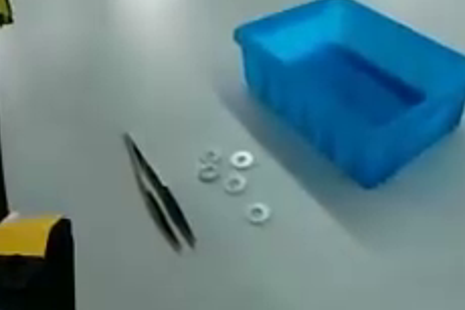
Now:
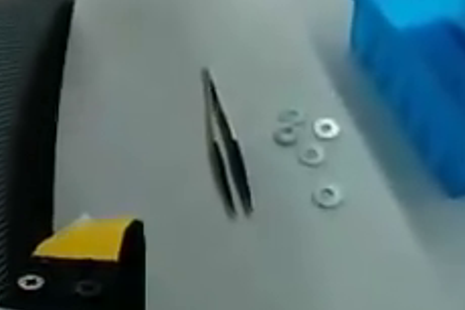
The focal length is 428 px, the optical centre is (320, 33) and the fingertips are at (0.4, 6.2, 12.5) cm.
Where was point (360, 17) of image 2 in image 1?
[250, 58]
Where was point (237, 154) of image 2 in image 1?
[170, 198]
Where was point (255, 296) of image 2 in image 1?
out of view
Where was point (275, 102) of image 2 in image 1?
[193, 147]
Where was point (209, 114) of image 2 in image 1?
[137, 170]
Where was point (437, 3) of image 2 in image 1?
[317, 30]
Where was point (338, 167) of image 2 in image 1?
[260, 188]
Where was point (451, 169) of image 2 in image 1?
[360, 166]
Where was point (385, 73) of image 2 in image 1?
[282, 102]
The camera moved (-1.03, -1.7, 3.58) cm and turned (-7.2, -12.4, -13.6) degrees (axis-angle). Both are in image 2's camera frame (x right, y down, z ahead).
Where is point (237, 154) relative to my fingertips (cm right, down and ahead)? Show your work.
Same point in image 1: (170, 198)
Lens distortion: too large to triangulate
Depth by eye ≈ 24.5 cm
Right of the camera ≈ -5.0 cm
Down from the camera ≈ 7.2 cm
From the fingertips = (right, down, depth) − fingertips = (-5.0, 7.2, 24.5) − (0.4, 6.2, 12.5) = (-5.4, 1.0, 12.0) cm
Would the fingertips close on that exact spot? no
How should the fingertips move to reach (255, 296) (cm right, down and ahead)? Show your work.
Same point in image 1: out of view, so can't triangulate
Depth by eye ≈ 17.7 cm
Right of the camera ≈ -3.1 cm
Down from the camera ≈ 12.7 cm
From the fingertips = (right, down, depth) − fingertips = (-3.1, 12.7, 17.7) − (0.4, 6.2, 12.5) = (-3.5, 6.5, 5.2) cm
Would the fingertips close on that exact spot? no
